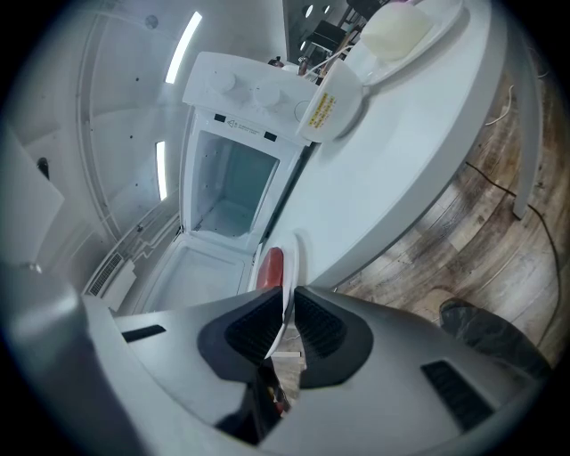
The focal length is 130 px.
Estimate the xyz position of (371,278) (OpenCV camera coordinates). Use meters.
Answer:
(0.544, 0.355, 0.749)

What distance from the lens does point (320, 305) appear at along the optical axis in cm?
7.6

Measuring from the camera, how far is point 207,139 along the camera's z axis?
244 mm

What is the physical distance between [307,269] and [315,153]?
0.19 meters

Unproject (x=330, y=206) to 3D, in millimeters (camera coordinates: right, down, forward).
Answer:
(38, -15, 113)

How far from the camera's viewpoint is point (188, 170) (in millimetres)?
244

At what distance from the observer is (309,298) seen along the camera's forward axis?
0.09m

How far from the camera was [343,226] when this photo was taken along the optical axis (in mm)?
87

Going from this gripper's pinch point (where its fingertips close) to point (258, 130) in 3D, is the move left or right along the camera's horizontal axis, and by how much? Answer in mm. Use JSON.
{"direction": "left", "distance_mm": 44}

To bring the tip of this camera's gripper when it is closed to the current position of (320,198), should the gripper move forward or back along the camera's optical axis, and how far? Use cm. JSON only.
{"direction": "forward", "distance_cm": 3.9}

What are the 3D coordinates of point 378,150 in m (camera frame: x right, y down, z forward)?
(0.060, -0.047, 0.071)

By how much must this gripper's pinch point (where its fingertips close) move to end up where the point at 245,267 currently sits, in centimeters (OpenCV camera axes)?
(-11.0, 7.0, 24.6)

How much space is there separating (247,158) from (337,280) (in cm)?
49.5

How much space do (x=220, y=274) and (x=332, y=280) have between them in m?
0.32

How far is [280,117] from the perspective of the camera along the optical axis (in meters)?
0.17

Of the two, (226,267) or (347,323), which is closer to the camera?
(347,323)

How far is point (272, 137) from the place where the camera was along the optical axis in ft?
0.71

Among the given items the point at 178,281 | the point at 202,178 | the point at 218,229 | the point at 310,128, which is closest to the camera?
the point at 310,128

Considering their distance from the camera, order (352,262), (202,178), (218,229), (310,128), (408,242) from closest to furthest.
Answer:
(352,262) → (310,128) → (202,178) → (218,229) → (408,242)

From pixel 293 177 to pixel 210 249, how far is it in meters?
0.29

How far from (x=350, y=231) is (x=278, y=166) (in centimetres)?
21.4

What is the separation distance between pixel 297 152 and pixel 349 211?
195 mm

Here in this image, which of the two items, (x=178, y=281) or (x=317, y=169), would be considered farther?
(x=178, y=281)

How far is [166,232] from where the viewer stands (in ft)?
8.79

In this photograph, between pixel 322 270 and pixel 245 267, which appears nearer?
pixel 322 270

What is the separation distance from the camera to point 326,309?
0.07m

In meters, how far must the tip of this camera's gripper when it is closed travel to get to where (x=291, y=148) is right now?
0.23
